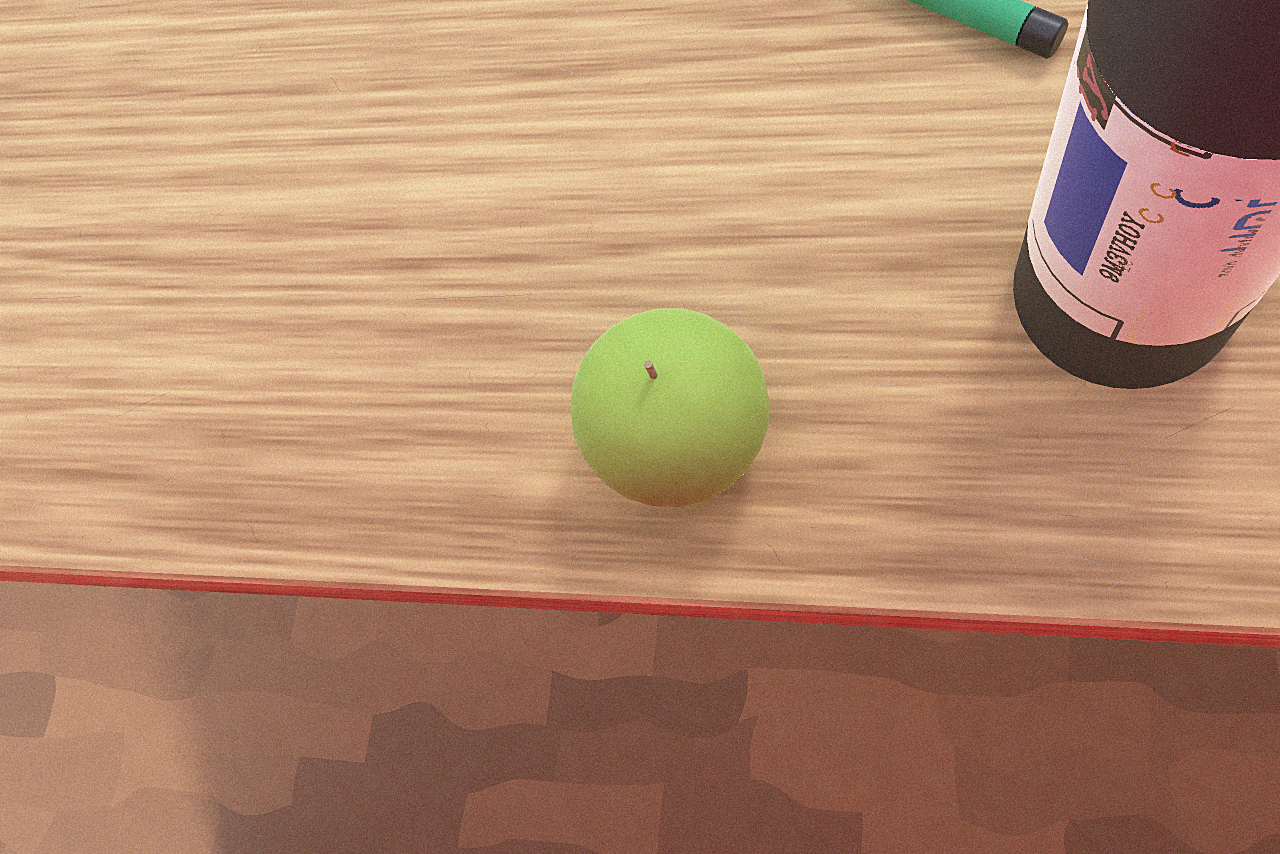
the spot at column 1148, row 217 vs the spot at column 477, row 410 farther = spot at column 477, row 410
est. distance the spot at column 1253, row 88 to the spot at column 438, row 312 (centimeters) = 30
measured depth of the spot at column 1154, row 301 (centimeters) = 33
the spot at column 1253, row 88 depth (from camera) (centimeters) = 24
